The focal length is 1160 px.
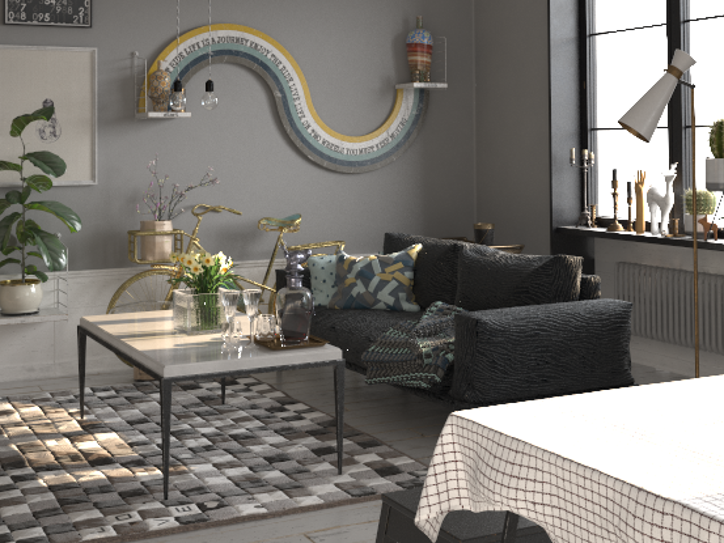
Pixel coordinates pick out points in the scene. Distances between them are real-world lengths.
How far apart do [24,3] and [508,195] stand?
3242mm

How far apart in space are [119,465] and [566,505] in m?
3.25

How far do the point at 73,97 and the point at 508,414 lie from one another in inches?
198

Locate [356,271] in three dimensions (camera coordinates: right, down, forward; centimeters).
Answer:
(-3, 0, 644)

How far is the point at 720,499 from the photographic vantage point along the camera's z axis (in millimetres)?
1735

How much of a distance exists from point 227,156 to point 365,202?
1.00 meters

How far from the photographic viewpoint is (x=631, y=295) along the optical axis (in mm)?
6801

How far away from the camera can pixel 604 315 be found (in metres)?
5.20

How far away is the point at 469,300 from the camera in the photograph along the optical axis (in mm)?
5853

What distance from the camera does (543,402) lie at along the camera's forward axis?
7.83 feet

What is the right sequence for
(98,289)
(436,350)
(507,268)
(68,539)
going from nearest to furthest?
(68,539) < (436,350) < (507,268) < (98,289)

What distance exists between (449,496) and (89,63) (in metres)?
5.07

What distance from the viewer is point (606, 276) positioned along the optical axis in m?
7.17

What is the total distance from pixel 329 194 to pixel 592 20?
2017mm

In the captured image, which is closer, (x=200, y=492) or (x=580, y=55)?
(x=200, y=492)

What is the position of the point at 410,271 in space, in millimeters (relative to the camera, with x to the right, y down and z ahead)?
(266, -3, 6373)

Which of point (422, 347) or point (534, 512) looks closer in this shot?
point (534, 512)

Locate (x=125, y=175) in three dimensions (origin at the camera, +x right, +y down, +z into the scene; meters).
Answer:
(-1.40, -0.57, 6.95)

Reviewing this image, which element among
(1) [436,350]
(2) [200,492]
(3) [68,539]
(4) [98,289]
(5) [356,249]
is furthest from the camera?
(5) [356,249]

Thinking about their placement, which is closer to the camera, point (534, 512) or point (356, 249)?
point (534, 512)

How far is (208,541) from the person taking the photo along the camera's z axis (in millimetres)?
4015

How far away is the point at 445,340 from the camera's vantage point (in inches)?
203

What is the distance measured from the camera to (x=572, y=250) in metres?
7.19
